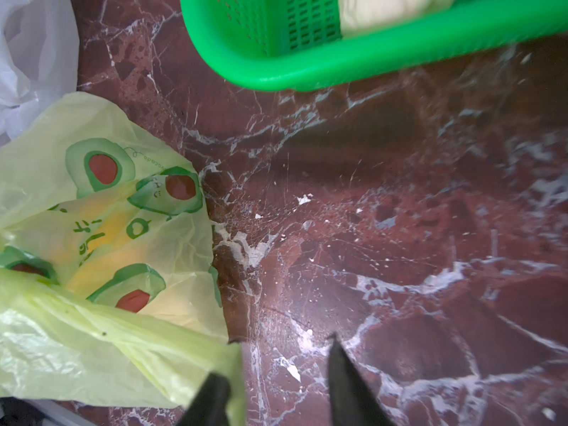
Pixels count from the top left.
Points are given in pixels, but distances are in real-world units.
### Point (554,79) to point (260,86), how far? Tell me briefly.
distance from point (554,79) to point (260,86) is roughly 21.6cm

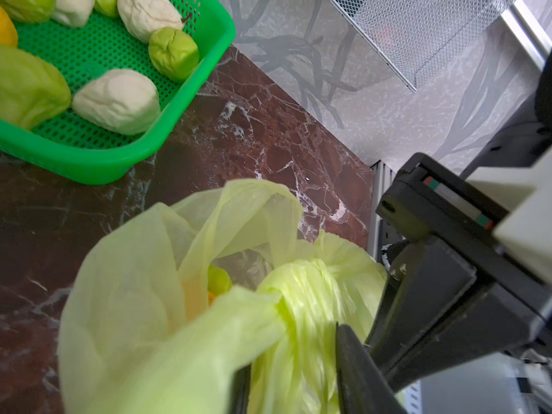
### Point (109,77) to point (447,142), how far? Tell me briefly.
distance from point (109,77) to point (447,142) is roughly 70.8cm

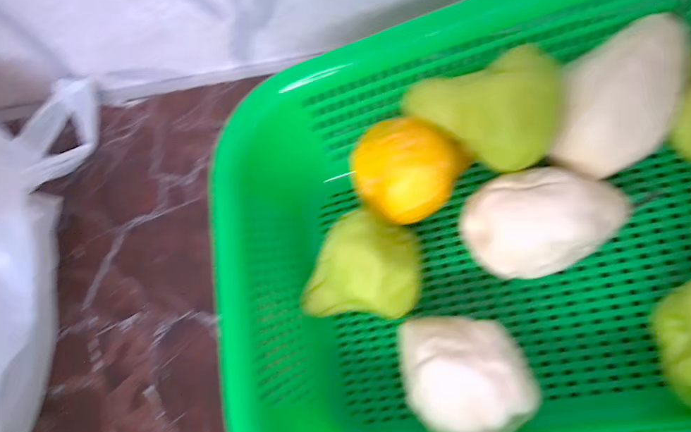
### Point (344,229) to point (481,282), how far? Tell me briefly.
distance from point (344,229) to point (481,282) is roughly 10.6cm

